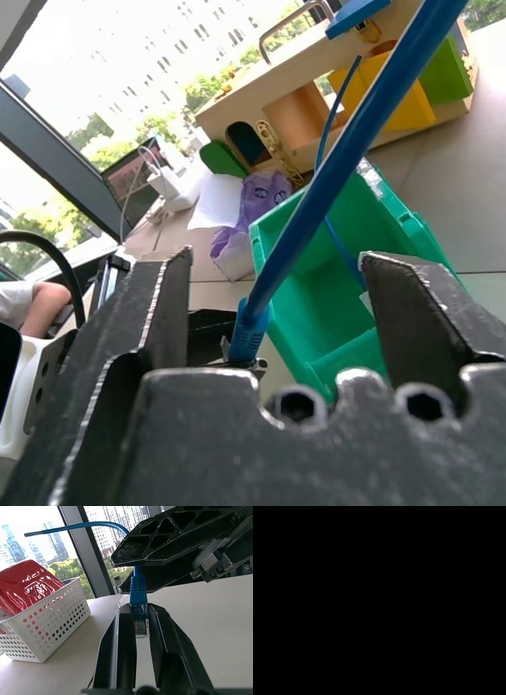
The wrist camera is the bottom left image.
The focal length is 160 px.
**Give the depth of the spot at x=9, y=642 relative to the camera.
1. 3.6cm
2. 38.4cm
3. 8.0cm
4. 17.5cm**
2. 38.4cm

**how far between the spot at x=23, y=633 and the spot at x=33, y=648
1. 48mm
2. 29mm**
1. 48mm

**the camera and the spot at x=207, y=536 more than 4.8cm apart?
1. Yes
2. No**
1. Yes

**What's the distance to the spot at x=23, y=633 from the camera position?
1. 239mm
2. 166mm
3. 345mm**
3. 345mm

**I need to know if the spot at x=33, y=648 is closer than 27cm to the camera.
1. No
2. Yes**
1. No

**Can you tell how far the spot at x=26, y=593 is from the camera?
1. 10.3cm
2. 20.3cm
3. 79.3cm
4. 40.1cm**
4. 40.1cm

